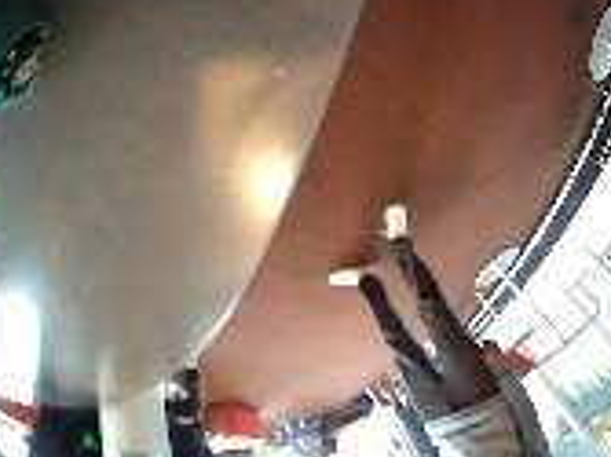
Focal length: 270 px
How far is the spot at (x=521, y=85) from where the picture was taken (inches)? Looks like 37.4 inches.
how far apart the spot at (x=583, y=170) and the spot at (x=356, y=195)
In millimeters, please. I'd say 2222 millimeters.
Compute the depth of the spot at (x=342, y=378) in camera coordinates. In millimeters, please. About 2896 millimeters from the camera.
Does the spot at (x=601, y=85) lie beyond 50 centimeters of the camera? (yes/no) yes
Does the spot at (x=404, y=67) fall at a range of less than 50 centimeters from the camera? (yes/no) no
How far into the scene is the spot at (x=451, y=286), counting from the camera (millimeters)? Somewhere near 2261 millimeters.
